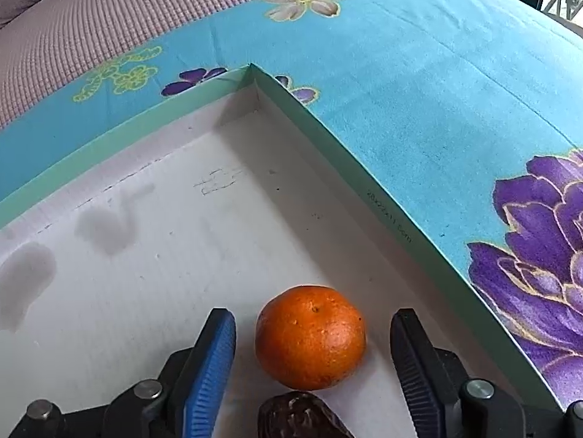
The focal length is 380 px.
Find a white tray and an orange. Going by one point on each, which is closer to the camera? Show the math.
White tray: at (224, 207), depth ≈ 17.3 cm
Orange: at (310, 341), depth ≈ 10.8 cm
Comparison: 10.8 < 17.3
Closer to the camera: orange
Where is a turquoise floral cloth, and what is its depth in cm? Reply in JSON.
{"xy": [542, 172], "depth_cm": 16.4}
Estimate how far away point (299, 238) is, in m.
0.16
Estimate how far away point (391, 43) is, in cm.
23.8
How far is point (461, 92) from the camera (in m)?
0.20
